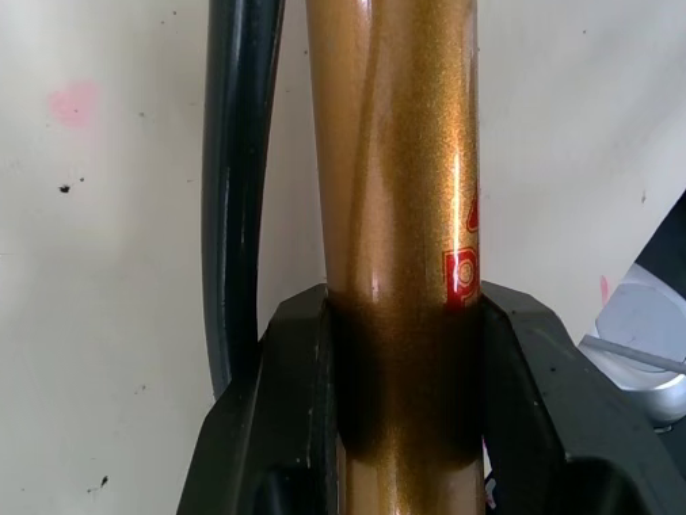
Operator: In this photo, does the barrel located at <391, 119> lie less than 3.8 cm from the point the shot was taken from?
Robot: No
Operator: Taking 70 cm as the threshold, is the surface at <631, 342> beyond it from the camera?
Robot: No
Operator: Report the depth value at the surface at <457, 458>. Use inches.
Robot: Approximately 3.3 in
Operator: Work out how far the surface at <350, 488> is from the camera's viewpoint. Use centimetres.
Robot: Approximately 9.0 cm
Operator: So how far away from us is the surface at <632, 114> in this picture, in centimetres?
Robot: Approximately 16.7 cm
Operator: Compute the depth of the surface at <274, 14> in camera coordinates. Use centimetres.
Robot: Approximately 6.6 cm
